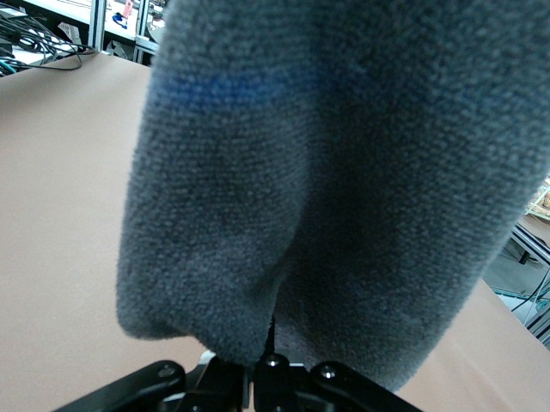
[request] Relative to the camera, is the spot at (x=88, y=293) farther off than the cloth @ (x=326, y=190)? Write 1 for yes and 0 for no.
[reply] 1
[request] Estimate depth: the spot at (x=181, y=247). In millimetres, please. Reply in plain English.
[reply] The estimated depth of the spot at (x=181, y=247) from the camera is 89 millimetres.
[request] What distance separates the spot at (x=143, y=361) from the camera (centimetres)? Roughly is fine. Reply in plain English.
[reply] The distance between the lens and the spot at (x=143, y=361) is 35 centimetres.
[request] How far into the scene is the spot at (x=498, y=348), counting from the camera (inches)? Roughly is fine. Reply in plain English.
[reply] Looking through the camera, the spot at (x=498, y=348) is about 23 inches away.
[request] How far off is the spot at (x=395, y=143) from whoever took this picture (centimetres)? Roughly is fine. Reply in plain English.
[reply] Looking through the camera, the spot at (x=395, y=143) is about 9 centimetres away.
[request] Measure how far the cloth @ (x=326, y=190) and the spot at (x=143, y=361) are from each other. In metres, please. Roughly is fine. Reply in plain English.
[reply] The distance of the cloth @ (x=326, y=190) from the spot at (x=143, y=361) is about 0.33 metres.
